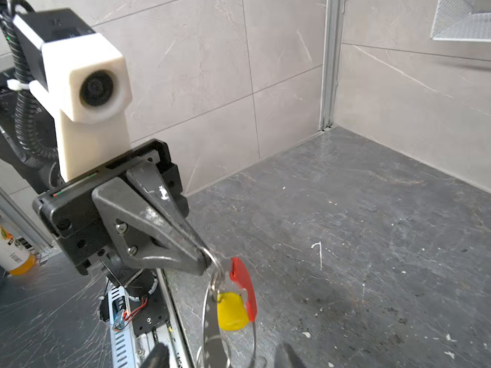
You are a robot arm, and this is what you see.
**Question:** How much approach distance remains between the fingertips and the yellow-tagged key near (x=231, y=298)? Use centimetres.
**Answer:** Roughly 5.3 cm.

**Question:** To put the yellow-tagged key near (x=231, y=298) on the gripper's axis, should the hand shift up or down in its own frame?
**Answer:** Down.

